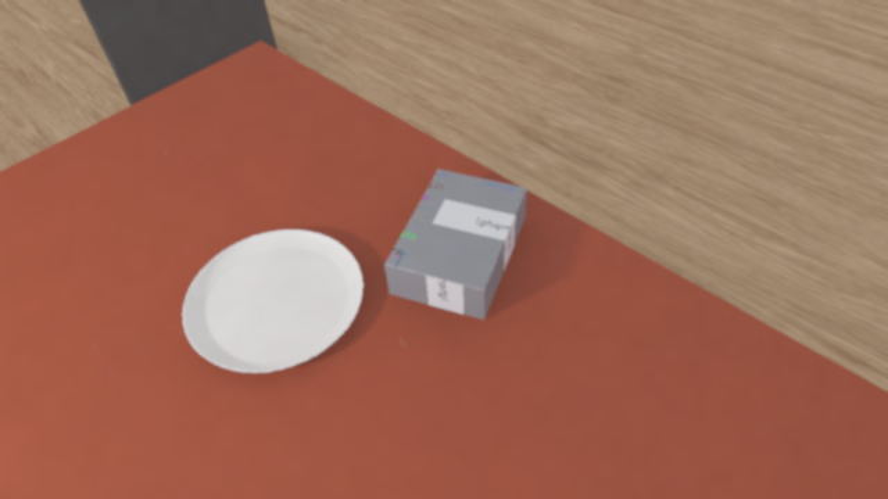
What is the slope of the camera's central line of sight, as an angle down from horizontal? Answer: ~48 degrees
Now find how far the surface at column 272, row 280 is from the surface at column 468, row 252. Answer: ~17.8 cm
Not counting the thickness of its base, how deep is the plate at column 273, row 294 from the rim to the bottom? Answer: ~0.9 cm
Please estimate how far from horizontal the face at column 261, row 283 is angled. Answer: ~0 degrees
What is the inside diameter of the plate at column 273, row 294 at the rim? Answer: ~15.0 cm
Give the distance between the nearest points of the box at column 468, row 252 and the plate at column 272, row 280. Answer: ~2.2 cm
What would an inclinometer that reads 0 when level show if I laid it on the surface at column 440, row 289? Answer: ~90 degrees
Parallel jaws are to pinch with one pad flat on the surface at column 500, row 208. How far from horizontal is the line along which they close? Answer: ~90 degrees
